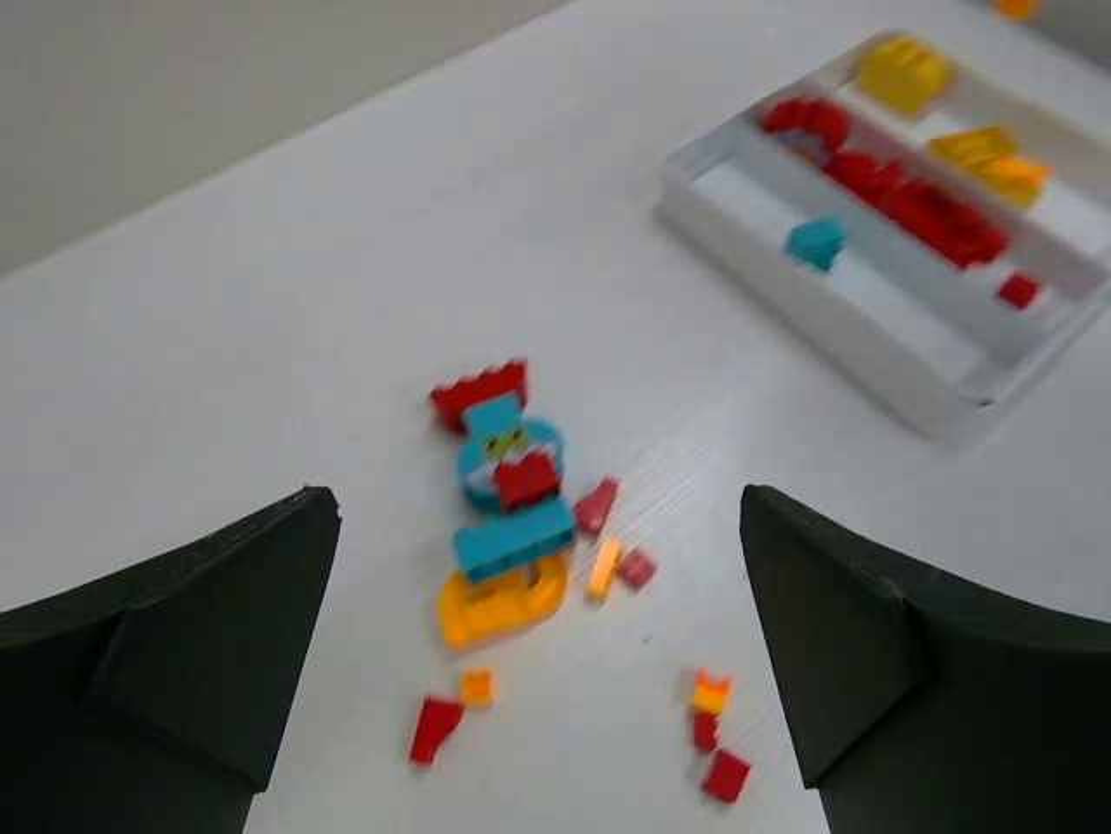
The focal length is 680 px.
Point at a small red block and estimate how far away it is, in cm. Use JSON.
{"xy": [726, 774], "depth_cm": 32.9}
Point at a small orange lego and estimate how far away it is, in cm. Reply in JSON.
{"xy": [712, 694], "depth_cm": 34.4}
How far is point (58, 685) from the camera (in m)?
0.070
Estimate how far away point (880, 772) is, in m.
0.085
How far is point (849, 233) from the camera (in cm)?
48.7
